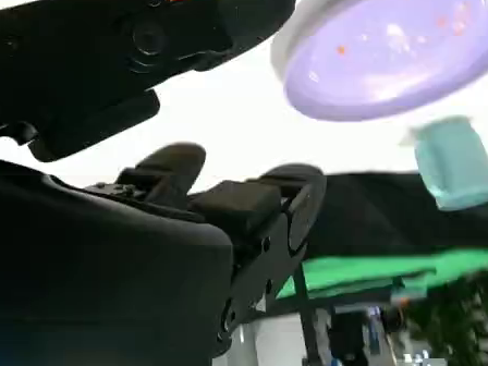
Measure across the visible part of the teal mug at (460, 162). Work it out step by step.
Physical span ≈ 8.4 cm
Edges: (424, 180), (485, 150)
Apparent span = √((485 − 424)² + (180 − 150)²) = 68 px
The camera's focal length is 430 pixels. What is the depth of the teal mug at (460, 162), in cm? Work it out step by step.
Distance from the camera = focal length × physical span ÷ apparent span = 430 × 8.4 ÷ 68 = 53.1 cm
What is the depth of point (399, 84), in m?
0.415
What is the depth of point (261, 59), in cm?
35.3
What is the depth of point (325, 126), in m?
0.493
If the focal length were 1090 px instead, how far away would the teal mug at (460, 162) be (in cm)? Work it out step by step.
Distance from the camera = focal length × physical span ÷ apparent span = 1090 × 8.4 ÷ 68 = 134.6 cm
